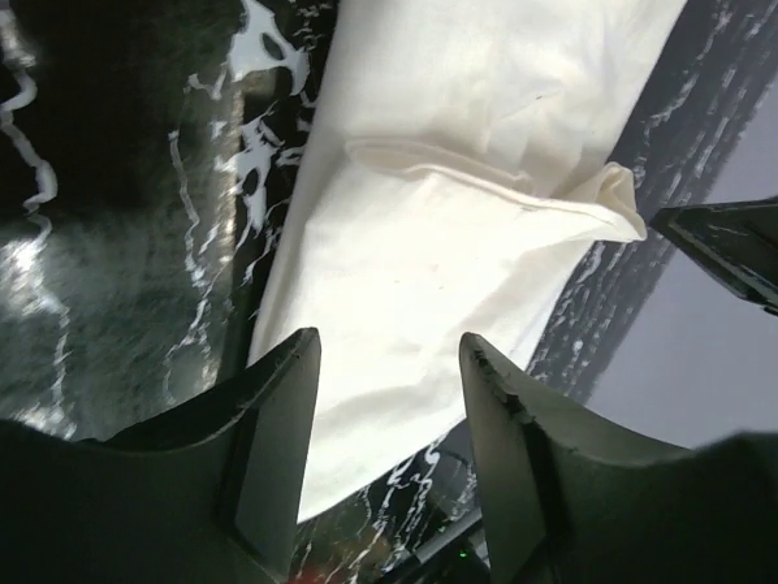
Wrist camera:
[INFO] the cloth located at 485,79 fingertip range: 11.4 cm
